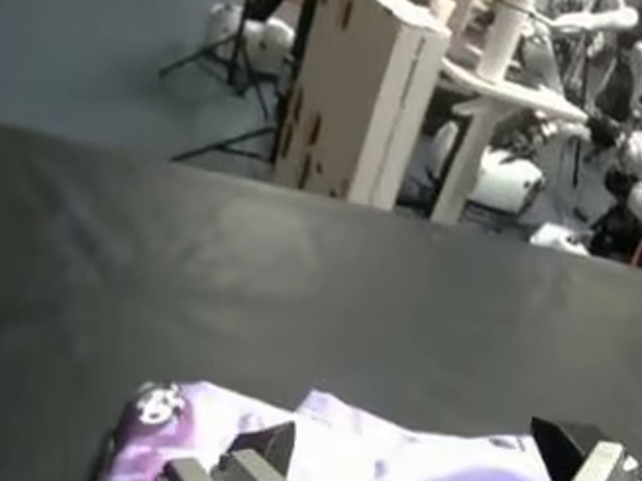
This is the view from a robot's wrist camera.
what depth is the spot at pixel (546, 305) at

0.596 metres.

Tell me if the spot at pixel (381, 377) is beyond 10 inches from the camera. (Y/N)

Y.

